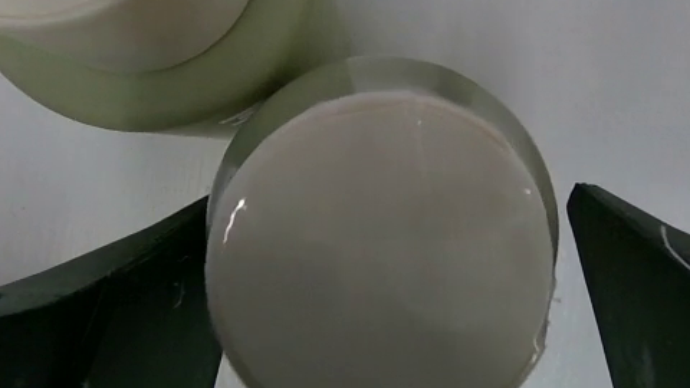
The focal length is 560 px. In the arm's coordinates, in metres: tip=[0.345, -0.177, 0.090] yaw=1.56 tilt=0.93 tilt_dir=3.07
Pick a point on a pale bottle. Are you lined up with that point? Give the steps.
Pale bottle: pixel (383, 268)
Going straight down, the gripper lands at: (414, 202)
Gap right in the picture ≈ -0.009 m
Gap up in the picture ≈ -0.004 m
Picture right, in the arm's axes = (cos(yaw), sin(yaw)) = (cos(1.56), sin(1.56)) = (0.011, 1.000)
Picture up, in the arm's axes = (-sin(yaw), cos(yaw)) = (-1.000, 0.011)
Move = gap right × picture right + gap up × picture up = -0.009 × (0.011, 1.000) + (-0.004) × (-1.000, 0.011) = (0.004, -0.009) m
Target = tip + move = (0.345, -0.177) + (0.004, -0.009) = (0.349, -0.186) m
Length of the move = √(0.004² + (-0.009)²) = 0.010 m
Lined up (within 0.02 m)? 0.010 < 0.02, so yes
